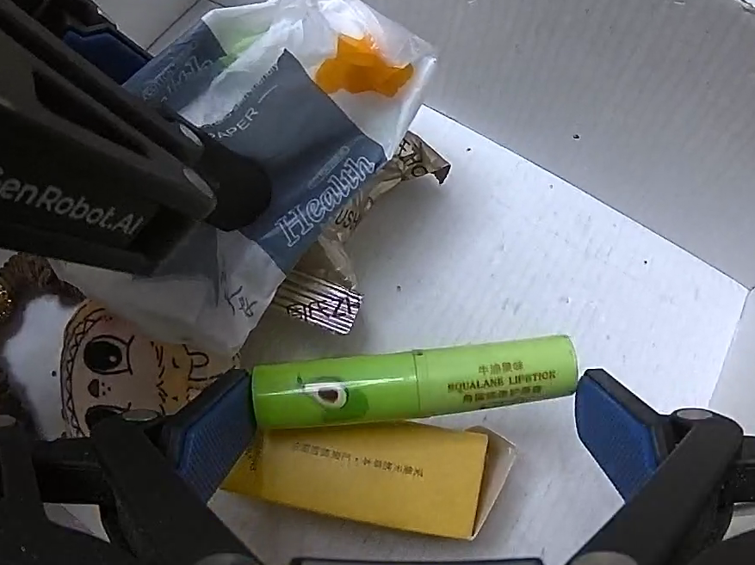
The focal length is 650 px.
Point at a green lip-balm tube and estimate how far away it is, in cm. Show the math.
Position in the image: (467, 377)
Edge pixels: (411, 351), (418, 417)
Span in the image = sqrt((418 - 411)^2 + (417 - 351)^2) = 66 px
True span: about 1.5 cm
Distance = focal length * true span / span in the image = 650 * 1.5 / 66 = 14.8 cm
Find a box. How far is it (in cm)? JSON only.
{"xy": [673, 187], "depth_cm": 21.5}
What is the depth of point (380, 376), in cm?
13.6
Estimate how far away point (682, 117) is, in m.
0.19
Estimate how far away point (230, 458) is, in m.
0.11
